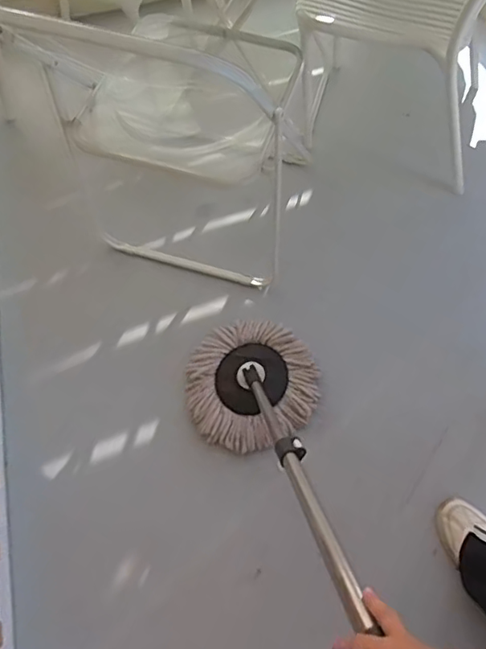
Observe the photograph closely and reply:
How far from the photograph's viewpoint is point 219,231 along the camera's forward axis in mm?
1474

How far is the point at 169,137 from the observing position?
4.775 ft

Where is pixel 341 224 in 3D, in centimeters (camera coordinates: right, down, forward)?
(29.0, -29.5, 150.8)

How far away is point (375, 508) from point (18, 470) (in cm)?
72.9

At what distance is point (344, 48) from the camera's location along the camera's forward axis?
1.559m

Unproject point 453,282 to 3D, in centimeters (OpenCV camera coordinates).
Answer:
(61.9, -12.6, 150.2)

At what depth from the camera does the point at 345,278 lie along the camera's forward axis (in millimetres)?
1520

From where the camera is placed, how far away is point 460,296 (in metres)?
1.499

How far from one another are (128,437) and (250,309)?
382mm

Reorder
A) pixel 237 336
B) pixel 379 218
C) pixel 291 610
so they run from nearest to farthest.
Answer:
pixel 291 610, pixel 237 336, pixel 379 218

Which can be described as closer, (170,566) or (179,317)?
(170,566)

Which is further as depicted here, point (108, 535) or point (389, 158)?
point (389, 158)

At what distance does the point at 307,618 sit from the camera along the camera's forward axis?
3.817ft

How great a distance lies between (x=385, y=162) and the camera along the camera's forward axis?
142.3 cm

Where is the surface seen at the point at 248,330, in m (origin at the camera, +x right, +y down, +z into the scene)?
(0.022, 0.002, 1.312)

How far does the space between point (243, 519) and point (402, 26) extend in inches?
44.55

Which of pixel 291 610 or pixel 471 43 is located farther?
pixel 471 43

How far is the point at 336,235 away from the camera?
59.64 inches

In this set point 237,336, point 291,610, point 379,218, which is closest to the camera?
point 291,610

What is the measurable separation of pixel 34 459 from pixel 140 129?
828 millimetres

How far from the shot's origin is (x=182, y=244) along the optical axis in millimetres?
1452

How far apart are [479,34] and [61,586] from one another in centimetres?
185.6

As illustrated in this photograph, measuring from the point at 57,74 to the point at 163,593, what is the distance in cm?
103.5
